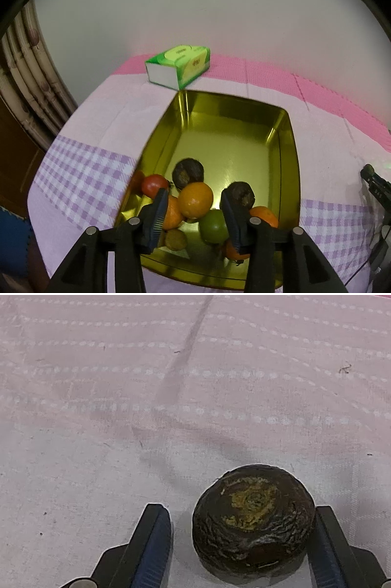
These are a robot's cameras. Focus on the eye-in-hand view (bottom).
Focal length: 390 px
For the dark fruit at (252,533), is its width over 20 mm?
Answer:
Yes.
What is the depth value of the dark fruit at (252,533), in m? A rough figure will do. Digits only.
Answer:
0.10
